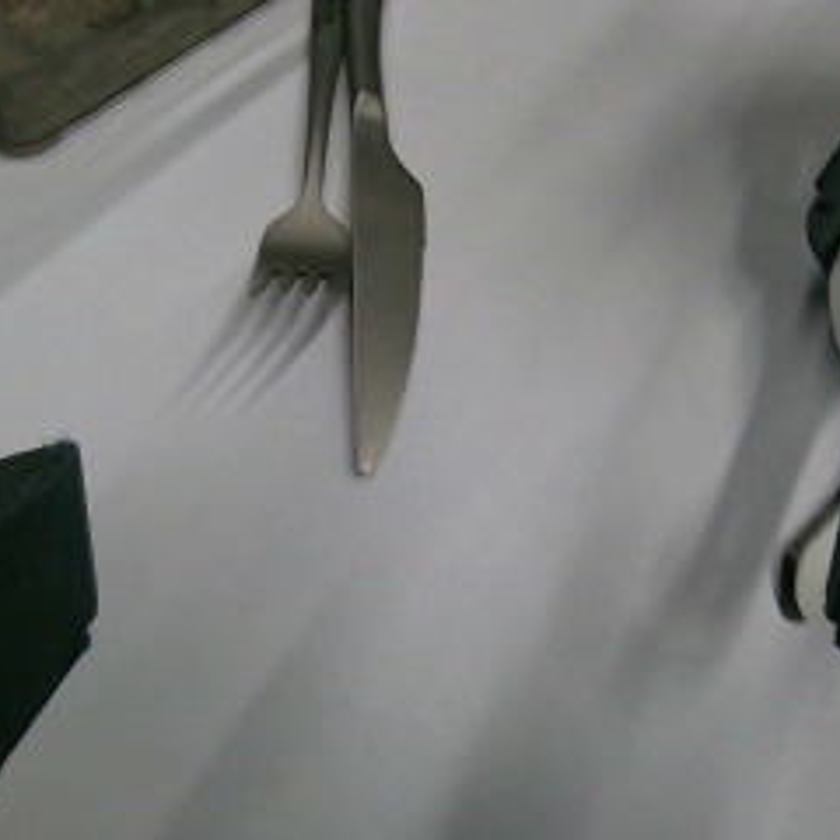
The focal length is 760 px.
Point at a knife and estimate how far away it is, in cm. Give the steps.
Pixel: (383, 183)
Edge pixels: (353, 238), (420, 237)
Size in pixels = √((420 − 353)² + (238 − 237)²) = 67 px
True size ≈ 1.7 cm
Distance = focal length × true size ÷ size in pixels = 760 × 1.7 ÷ 67 = 19.3 cm
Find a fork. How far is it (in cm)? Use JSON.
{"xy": [306, 236], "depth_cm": 19.5}
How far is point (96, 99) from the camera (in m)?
0.217
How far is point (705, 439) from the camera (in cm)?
16.9
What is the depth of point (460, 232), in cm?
20.3
